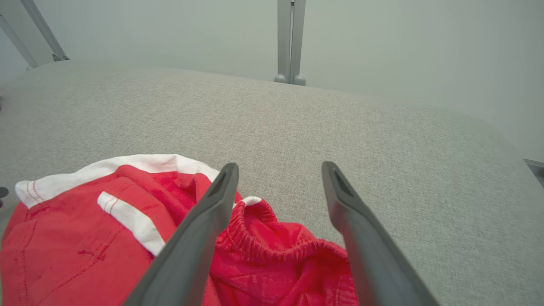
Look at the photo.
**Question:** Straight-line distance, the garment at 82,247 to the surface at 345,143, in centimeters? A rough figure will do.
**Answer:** 28

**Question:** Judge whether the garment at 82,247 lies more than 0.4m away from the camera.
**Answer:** no

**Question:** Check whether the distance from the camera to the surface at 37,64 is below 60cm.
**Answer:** no

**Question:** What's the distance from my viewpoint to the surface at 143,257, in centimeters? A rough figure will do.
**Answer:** 16

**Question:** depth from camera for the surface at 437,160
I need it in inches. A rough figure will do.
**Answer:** 10

